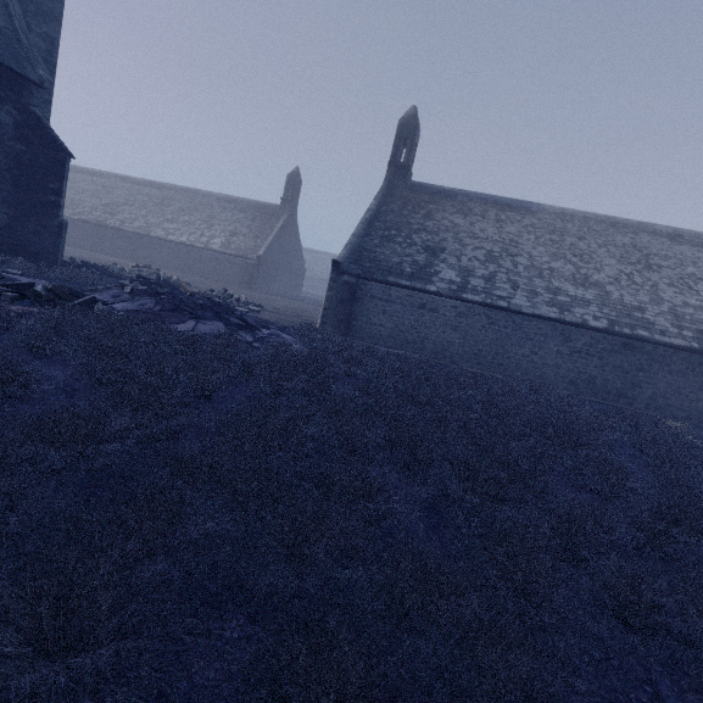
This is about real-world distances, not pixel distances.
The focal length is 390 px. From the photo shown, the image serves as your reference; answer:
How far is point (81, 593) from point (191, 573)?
654mm

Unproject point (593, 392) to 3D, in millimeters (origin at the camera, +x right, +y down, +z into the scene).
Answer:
(10037, 1675, 16382)

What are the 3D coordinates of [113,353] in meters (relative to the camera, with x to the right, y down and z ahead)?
(-3.68, 0.02, 5.97)

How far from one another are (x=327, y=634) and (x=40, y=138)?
19.2 metres

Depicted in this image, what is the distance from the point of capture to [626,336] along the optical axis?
51.7ft

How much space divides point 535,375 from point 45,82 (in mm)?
22159

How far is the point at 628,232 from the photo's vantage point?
809 inches

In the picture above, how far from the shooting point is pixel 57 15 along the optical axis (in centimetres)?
1627

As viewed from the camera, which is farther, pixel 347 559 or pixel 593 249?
pixel 593 249

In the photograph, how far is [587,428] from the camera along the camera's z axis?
27.5ft

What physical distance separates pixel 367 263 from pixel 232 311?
24.4ft

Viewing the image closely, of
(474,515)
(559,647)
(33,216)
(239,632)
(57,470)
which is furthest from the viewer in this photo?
(33,216)

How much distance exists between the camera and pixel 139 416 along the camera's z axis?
13.4ft

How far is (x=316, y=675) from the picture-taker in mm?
1946

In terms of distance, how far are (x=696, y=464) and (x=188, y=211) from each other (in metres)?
42.8

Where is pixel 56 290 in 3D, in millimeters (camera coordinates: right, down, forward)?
(-7188, -1504, 9344)

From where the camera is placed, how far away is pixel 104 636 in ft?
6.24

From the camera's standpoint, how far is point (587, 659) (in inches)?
103

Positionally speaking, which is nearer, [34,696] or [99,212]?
[34,696]

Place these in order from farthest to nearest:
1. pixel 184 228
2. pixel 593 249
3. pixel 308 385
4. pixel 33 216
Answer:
pixel 184 228 > pixel 593 249 > pixel 33 216 > pixel 308 385

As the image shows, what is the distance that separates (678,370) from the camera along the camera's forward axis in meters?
15.7

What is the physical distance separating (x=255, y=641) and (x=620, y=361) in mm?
18012

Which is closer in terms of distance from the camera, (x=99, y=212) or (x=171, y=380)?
(x=171, y=380)
